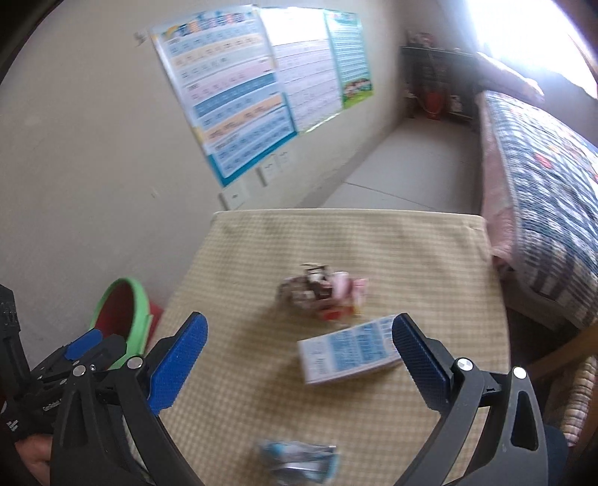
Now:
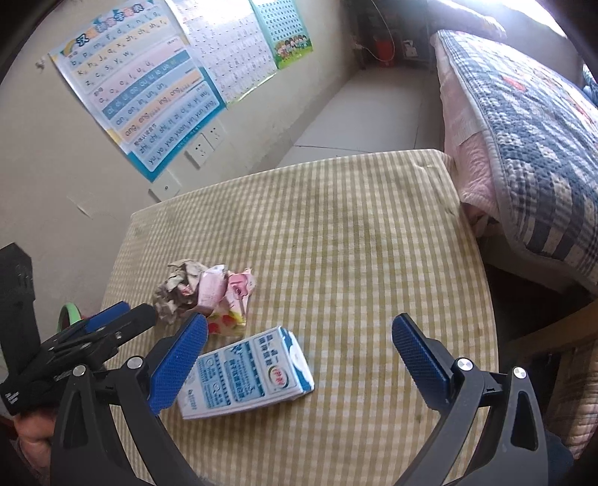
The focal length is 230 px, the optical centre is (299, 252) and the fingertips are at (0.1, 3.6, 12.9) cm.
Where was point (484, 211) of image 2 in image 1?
[506, 261]
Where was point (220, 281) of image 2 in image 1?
[346, 282]
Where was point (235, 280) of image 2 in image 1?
[358, 284]
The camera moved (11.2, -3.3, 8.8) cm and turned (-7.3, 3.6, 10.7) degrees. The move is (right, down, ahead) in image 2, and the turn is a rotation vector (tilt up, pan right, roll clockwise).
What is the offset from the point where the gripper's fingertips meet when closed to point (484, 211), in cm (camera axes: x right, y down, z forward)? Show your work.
Same point in image 1: (506, 261)
Lens distortion: too large to triangulate
Depth ≈ 16.0 cm
Right of the camera ≈ 17.4 cm
Down from the camera ≈ -3.8 cm
Offset = (right, down, depth) − fingertips = (17.4, -3.8, 16.0) − (0.1, 3.6, 12.9) = (17.3, -7.4, 3.1) cm
Between the fingers? no
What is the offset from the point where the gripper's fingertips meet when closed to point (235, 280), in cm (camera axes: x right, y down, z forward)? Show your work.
Same point in image 1: (358, 284)
Lens distortion: small
With the camera's turn undone = (358, 284) rotated by (7.3, -3.6, -10.7) degrees = (345, 245)
Shift in x = 345 − 235 = 110 px
Pixels from centre = 345 − 299 = 46 px
Depth = (focal length × move right − pixels from centre × move ahead) ÷ shift = (230 × 11.2 − 46 × 8.8) ÷ 110 = (2576 − 404.8) ÷ 110 = 2171.2 ÷ 110 = 19.7 cm
Right of the camera ≈ -5.7 cm
Down from the camera ≈ 2.6 cm
Offset = (right, down, depth) − fingertips = (-5.7, 2.6, 19.7) − (0.1, 3.6, 12.9) = (-5.8, -1.0, 6.8) cm
Between the fingers? no
